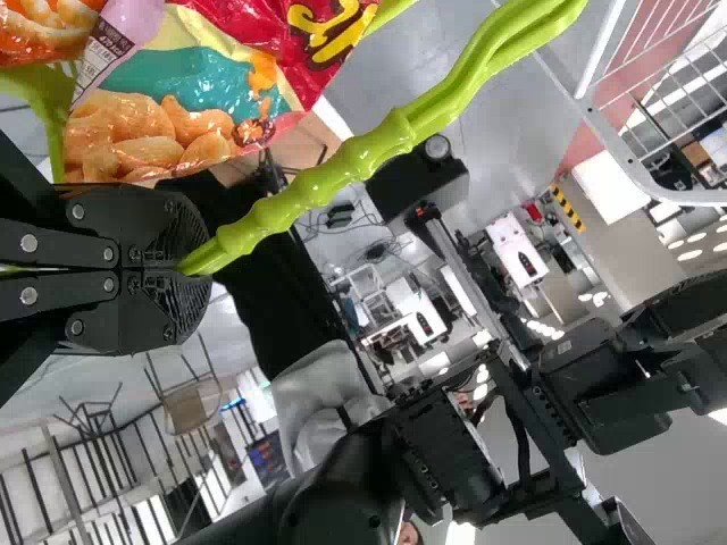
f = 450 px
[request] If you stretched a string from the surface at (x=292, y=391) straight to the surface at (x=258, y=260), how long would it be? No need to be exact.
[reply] 0.4 m
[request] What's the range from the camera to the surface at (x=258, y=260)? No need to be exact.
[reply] 1.3 m
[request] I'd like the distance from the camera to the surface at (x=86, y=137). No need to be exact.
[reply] 0.2 m
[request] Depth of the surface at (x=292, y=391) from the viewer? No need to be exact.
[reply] 1.2 m
